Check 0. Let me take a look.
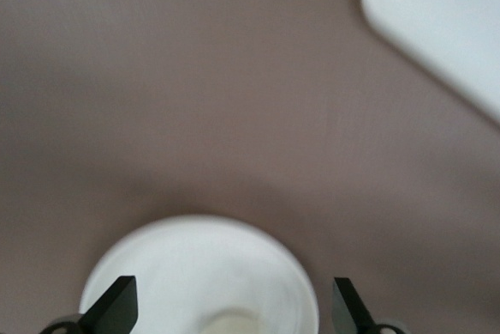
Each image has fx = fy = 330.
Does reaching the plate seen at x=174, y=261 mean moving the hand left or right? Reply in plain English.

left

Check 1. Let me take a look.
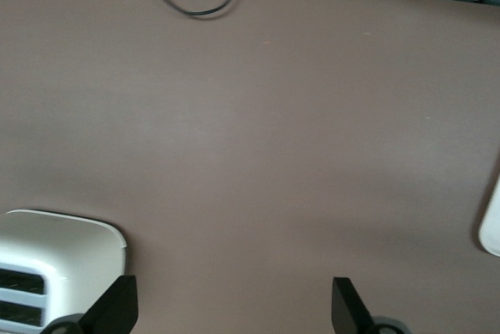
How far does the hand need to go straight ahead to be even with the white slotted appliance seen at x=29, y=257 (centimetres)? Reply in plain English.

23.6 cm in the pointing direction.

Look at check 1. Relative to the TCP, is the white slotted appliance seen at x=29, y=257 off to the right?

no

